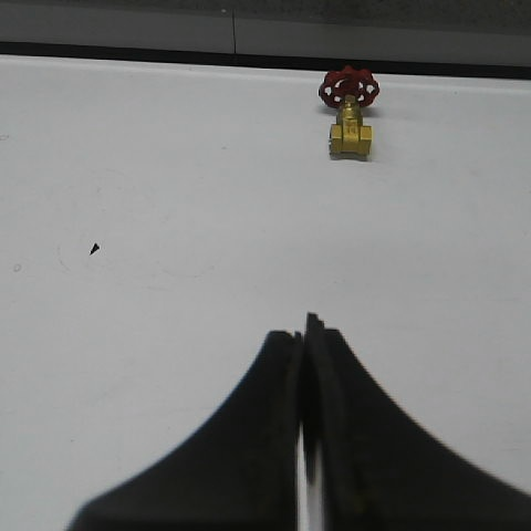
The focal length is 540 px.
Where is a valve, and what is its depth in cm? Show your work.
Position in the image: (349, 89)
Opposite edges: (344, 151), (350, 66)
Size in the image = sqrt((350 - 344)**2 + (151 - 66)**2) = 85 px
True size ~ 7.3 cm
Depth = focal length * true size / size in the image = 540 * 7.3 / 85 = 46.4 cm
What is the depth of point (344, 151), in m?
0.453
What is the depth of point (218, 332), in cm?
35.2
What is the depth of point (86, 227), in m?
0.400
